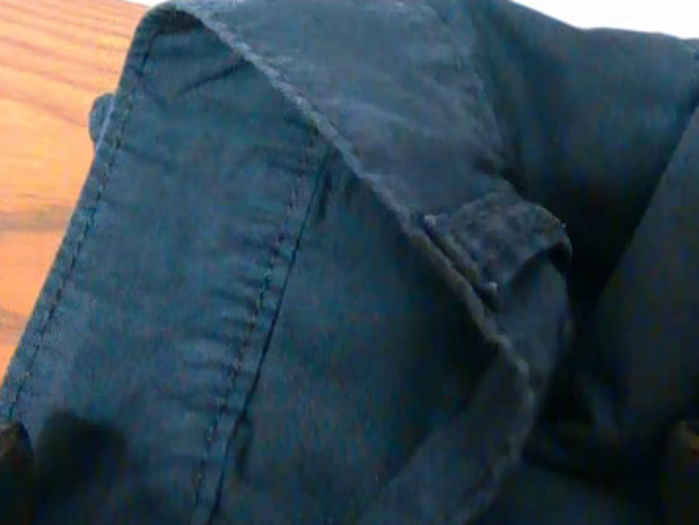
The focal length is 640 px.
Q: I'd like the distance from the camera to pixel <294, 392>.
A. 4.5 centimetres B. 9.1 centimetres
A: B.
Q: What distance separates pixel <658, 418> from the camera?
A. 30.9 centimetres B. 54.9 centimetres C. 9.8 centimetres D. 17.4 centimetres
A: C.
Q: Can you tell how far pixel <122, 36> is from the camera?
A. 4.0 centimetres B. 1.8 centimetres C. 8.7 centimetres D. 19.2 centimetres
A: D.
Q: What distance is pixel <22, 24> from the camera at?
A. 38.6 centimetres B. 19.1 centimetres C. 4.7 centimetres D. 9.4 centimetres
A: B.
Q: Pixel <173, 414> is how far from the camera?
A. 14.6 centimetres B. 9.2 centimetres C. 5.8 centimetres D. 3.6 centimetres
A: B.
